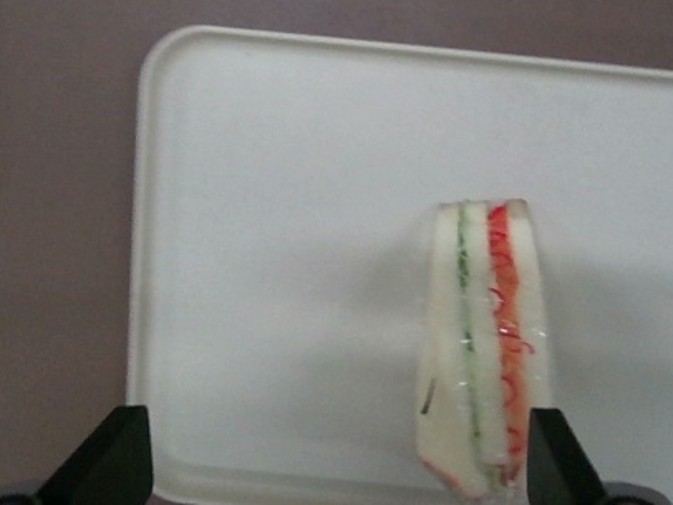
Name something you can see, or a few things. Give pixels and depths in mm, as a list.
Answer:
- tray (271, 235): 355 mm
- sandwich (486, 345): 308 mm

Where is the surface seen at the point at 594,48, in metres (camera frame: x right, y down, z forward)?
(0.133, -0.105, 0.316)

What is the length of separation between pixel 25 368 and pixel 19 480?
7.0 centimetres

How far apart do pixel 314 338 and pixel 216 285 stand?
6.1 cm

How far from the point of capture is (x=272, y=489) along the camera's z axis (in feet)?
1.26

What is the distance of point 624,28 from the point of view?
0.31 m

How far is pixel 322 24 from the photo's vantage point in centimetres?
33.2

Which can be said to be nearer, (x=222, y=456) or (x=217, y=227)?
(x=217, y=227)

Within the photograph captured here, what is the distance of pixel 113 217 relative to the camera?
0.37 metres

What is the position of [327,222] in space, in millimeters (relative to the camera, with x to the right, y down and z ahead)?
(-4, -16, 349)

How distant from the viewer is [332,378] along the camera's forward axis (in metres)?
0.37

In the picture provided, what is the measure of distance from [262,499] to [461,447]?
0.13m

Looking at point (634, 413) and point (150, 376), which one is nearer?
point (634, 413)

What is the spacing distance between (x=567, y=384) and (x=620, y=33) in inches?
7.50

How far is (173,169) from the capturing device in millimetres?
353

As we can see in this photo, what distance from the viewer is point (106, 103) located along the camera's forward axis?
0.35 m

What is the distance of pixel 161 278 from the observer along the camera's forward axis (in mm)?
367

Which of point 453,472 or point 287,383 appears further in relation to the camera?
point 287,383
